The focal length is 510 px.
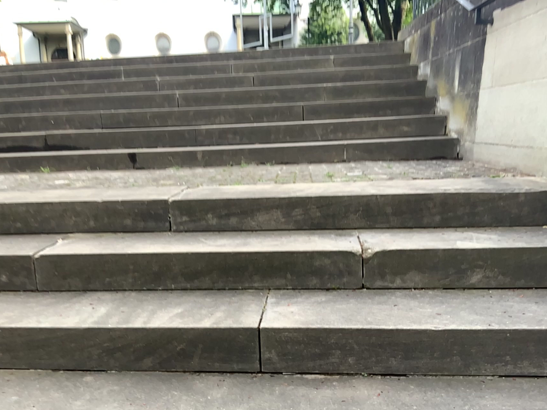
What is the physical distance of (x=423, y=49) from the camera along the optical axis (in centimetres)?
446

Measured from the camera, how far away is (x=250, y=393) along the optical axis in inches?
56.9

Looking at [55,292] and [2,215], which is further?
[2,215]

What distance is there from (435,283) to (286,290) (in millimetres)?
513

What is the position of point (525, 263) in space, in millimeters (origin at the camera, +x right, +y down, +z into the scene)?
(872, 204, 1806)

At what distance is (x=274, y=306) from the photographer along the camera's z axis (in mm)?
1683

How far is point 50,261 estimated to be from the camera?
202cm

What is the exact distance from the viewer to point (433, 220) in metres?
2.03

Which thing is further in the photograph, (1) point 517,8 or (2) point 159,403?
(1) point 517,8

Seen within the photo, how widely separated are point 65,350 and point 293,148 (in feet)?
8.27

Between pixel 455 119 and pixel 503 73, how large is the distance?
72cm

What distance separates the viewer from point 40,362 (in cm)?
163

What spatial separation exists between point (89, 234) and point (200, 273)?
27.1 inches

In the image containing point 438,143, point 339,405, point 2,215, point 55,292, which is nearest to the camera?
point 339,405

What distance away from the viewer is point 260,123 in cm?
420

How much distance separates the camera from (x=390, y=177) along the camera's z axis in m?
3.11

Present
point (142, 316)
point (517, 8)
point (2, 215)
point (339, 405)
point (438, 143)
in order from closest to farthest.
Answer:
1. point (339, 405)
2. point (142, 316)
3. point (2, 215)
4. point (517, 8)
5. point (438, 143)

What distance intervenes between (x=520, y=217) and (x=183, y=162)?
246cm

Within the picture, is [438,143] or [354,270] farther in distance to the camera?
[438,143]

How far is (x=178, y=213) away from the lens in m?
2.19

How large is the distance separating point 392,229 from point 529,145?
95 cm

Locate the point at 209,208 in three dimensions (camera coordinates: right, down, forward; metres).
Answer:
(-0.27, 0.01, 2.17)

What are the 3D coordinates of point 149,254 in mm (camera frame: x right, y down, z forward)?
(-496, 196, 2042)
